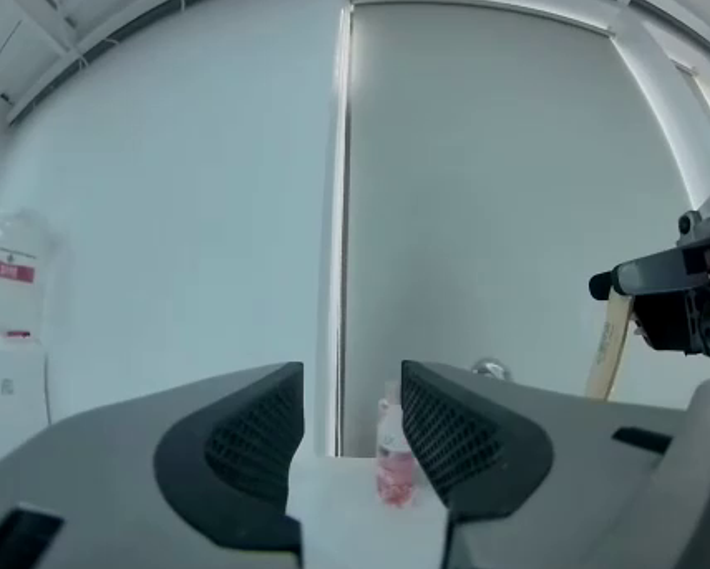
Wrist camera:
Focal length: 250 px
> Quick check: how far is the point at (264, 279) from the point at (367, 372), in millimeters? Just the number.
343
> Give the depth of the point at (294, 34) relative to the camera. In millimeters, please. Just the number.
629
> What's the camera's distance to the point at (264, 279), in millimeters? Just the number.
537
> How far away does the point at (367, 372) sit from the point where this was shot, in millimeters? Just the number.
637
